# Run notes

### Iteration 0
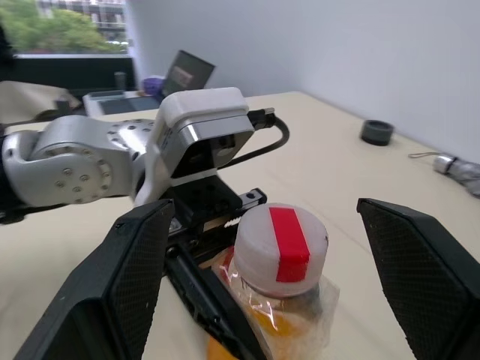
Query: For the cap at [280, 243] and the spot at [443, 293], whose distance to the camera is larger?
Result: the cap at [280, 243]

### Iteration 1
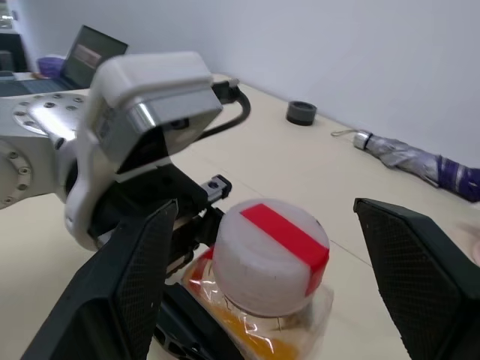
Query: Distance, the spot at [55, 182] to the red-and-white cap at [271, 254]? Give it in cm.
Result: 16.4 centimeters
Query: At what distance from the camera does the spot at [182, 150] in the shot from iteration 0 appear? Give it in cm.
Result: 15.3 centimeters

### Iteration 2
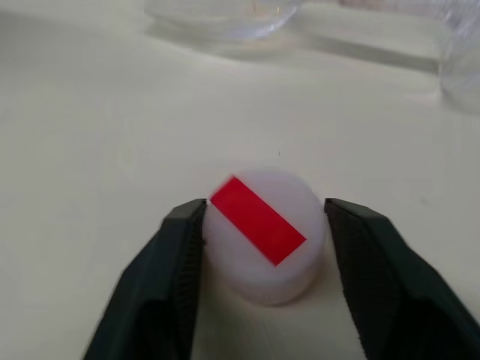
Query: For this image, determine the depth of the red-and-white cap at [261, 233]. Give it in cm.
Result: 8.5 centimeters
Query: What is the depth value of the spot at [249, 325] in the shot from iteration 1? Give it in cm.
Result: 10.5 centimeters

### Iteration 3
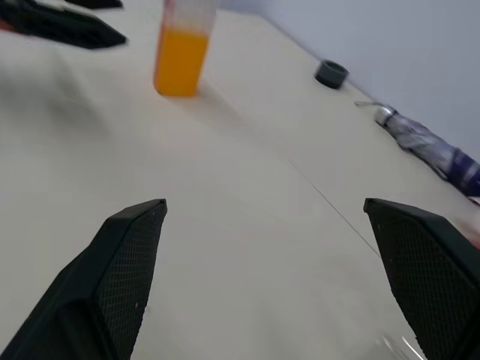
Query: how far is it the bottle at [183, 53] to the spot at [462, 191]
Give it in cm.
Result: 48.5 centimeters
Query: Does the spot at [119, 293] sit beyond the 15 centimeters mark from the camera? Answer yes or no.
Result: no
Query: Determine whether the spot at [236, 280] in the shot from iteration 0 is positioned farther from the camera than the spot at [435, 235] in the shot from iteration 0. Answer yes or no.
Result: yes
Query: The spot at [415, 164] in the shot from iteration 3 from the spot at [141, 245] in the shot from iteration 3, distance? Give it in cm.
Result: 54.2 centimeters

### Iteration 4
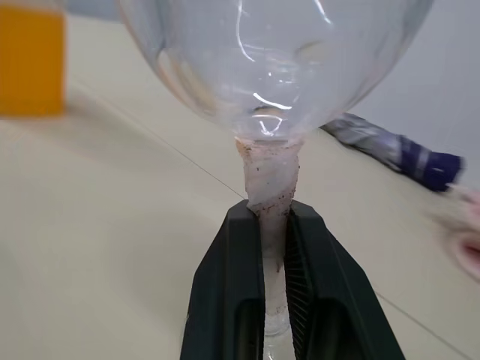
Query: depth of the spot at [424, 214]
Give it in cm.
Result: 34.8 centimeters
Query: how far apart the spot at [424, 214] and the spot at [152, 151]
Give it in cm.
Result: 31.7 centimeters
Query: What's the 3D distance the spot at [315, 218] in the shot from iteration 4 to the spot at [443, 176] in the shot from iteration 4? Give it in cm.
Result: 42.7 centimeters

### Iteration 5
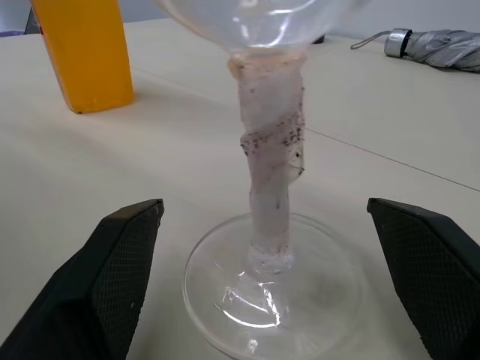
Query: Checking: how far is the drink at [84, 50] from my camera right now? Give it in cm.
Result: 23.4 centimeters
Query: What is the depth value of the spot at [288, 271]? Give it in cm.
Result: 11.5 centimeters
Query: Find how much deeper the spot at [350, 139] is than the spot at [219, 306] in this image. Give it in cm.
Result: 11.2 centimeters
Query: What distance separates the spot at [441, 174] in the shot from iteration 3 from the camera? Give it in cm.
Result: 49.6 centimeters
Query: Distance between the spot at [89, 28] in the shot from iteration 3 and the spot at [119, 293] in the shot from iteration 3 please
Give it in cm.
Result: 29.0 centimeters
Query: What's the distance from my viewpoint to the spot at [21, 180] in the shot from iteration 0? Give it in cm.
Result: 20.2 centimeters
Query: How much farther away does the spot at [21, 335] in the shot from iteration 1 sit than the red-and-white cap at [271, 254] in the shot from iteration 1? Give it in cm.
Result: 12.4 centimeters
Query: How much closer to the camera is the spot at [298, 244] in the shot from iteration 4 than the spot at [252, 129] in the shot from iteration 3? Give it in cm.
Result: 33.4 centimeters
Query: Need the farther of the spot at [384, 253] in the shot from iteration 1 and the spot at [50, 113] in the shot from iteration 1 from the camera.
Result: the spot at [50, 113] in the shot from iteration 1
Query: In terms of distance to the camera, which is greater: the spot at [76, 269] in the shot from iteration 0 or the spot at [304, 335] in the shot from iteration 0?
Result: the spot at [304, 335] in the shot from iteration 0
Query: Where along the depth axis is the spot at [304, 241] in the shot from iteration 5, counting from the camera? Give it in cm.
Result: 12.6 centimeters
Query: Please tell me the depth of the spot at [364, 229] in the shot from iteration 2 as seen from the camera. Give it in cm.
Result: 7.3 centimeters
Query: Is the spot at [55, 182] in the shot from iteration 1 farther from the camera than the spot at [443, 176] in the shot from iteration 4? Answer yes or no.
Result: no
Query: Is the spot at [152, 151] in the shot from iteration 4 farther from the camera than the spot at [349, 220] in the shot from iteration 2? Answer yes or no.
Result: yes
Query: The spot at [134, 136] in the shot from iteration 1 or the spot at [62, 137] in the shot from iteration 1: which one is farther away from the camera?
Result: the spot at [62, 137] in the shot from iteration 1
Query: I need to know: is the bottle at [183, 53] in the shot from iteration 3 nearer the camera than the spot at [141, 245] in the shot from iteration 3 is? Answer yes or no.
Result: no
